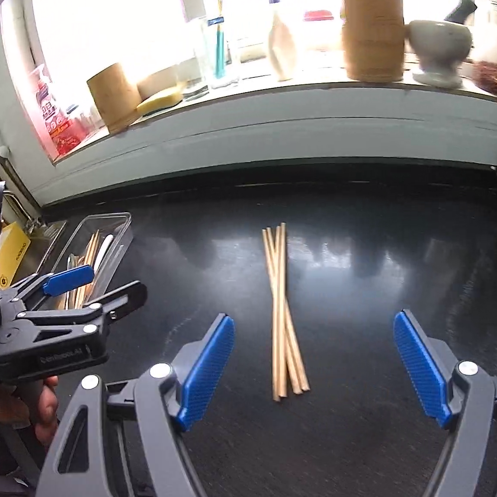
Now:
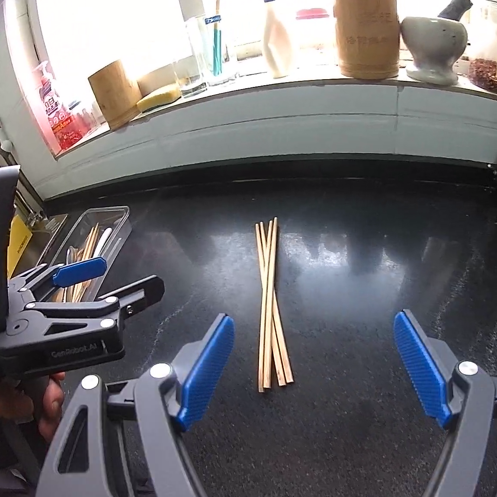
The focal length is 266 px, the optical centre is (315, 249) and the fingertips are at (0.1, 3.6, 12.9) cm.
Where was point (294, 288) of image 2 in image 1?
[305, 294]
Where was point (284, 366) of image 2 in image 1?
[299, 374]
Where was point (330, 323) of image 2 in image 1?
[343, 329]
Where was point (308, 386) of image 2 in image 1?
[324, 393]
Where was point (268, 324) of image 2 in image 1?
[281, 332]
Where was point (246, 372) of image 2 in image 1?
[260, 381]
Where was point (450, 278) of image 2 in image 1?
[456, 279]
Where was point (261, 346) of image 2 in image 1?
[275, 355]
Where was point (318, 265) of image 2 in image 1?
[327, 271]
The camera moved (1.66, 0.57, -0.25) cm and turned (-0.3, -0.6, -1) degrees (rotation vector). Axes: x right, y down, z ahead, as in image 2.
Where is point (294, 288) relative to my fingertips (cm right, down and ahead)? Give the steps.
Same point in image 1: (305, 294)
Lens distortion: small
With the camera's turn undone = (305, 294) rotated by (0.3, 0.6, 1) degrees = (307, 292)
Parallax in x = 307 - 294 = 13 px
Pixels from centre = 307 - 315 = -8 px
Depth = (focal length * move right - pixels from centre * move ahead) / parallax = (266 * 1.66 - (-8) * (-0.25)) / 13 = (441.56 - 2) / 13 = 439.56 / 13 = 33.8 cm
Right of the camera = (x - centre x) * depth / focal length = (294 - 315) * 33.8 / 266 = -2.7 cm
Down from the camera = (y - centre y) * depth / focal length = (288 - 249) * 33.8 / 266 = 5.0 cm
Offset = (right, down, depth) - fingertips = (-2.7, 5.0, 33.8) - (0.1, 3.6, 12.9) = (-2.8, 1.4, 20.9) cm
Would closing now pinch that exact spot? no
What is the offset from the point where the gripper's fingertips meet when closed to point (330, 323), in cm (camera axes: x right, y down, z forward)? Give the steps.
Same point in image 1: (343, 329)
Lens distortion: too large to triangulate
Estimated depth: about 29.6 cm
Right of the camera: about 1.7 cm
Down from the camera: about 8.5 cm
Offset = (right, down, depth) - fingertips = (1.7, 8.5, 29.6) - (0.1, 3.6, 12.9) = (1.6, 4.9, 16.7) cm
Would closing now pinch that exact spot? no
